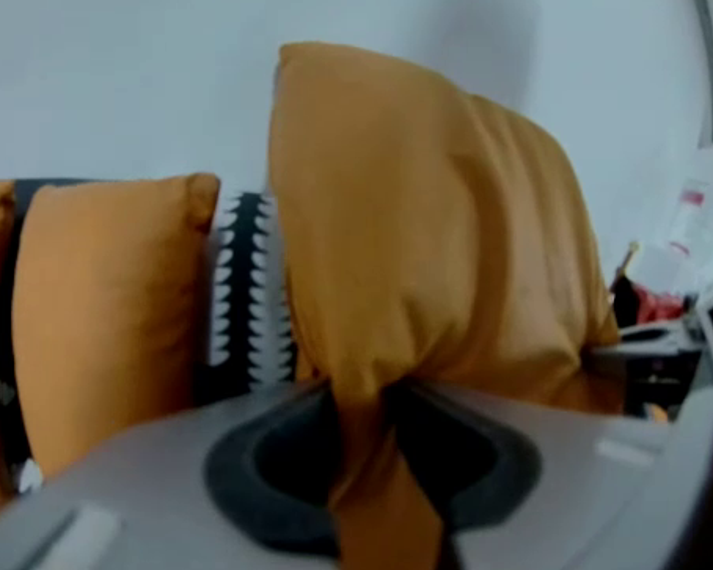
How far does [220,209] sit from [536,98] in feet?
1.523

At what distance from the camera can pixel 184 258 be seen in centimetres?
13.4

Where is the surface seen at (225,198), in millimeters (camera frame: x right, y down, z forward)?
(-133, -85, 212)

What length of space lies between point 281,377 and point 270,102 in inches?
11.42

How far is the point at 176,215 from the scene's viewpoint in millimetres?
127

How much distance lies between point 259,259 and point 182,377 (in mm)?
121

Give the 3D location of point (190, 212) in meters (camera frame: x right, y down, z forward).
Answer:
(-0.109, -0.045, 0.133)

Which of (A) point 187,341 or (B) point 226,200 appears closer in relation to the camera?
(A) point 187,341

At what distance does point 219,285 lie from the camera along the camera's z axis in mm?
208

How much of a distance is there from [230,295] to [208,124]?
17.7 cm

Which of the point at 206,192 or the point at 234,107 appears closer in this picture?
the point at 206,192

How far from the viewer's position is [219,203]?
0.208m

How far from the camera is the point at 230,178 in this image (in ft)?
0.729

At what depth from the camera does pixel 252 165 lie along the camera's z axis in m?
0.223

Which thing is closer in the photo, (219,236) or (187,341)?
(187,341)

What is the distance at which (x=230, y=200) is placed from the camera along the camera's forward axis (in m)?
0.213

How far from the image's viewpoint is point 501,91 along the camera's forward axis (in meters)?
0.230

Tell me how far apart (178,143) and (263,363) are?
250mm

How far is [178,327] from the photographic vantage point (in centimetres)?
13.6

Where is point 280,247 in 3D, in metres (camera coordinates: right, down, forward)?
(-0.075, -0.036, 0.224)

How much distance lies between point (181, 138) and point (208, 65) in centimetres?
8.1
